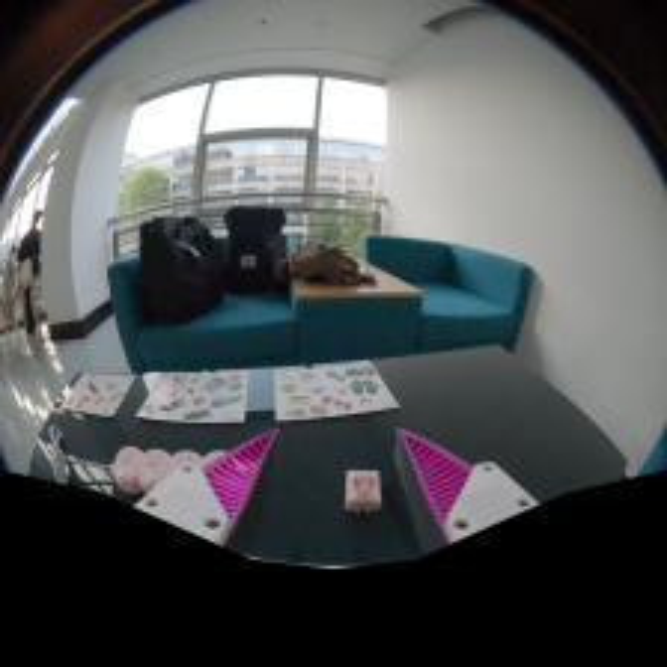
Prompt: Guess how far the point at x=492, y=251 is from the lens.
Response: It's about 1.26 m away.

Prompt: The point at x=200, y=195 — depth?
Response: Depth: 2.36 m.

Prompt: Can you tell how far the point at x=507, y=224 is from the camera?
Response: That's 1.10 m.

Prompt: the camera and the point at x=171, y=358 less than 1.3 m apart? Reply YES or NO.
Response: YES

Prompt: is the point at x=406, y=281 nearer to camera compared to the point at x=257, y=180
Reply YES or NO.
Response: YES

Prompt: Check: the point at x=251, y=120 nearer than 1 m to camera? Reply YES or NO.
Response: NO

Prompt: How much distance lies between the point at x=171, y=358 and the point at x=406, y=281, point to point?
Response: They're about 1.36 m apart.

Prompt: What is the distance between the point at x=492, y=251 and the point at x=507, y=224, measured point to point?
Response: Around 0.20 m.

